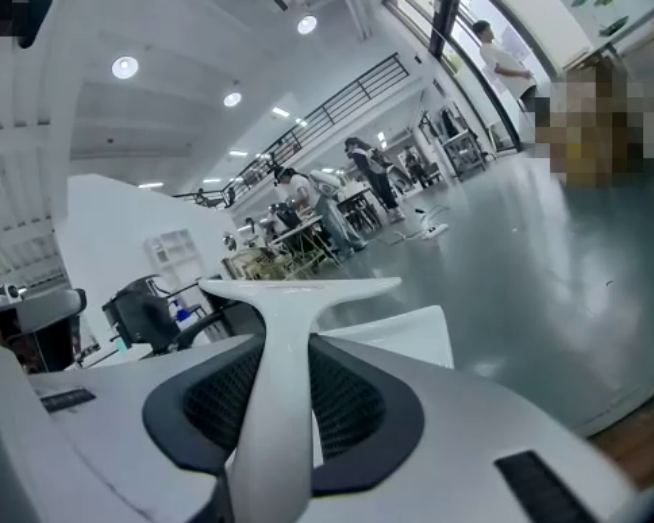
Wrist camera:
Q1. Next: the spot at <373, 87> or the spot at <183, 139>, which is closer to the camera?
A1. Pretty sure it's the spot at <373, 87>.

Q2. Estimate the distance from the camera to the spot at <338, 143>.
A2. 17.4 feet, roughly.

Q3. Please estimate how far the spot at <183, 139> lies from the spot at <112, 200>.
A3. Best guess: 14.4 feet.

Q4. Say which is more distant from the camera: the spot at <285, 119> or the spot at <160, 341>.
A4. That would be the spot at <285, 119>.

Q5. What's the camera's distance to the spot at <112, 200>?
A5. Estimated at 8.0 feet.

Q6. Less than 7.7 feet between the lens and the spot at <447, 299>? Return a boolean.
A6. true

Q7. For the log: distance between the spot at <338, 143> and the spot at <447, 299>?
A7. roughly 18.4 feet

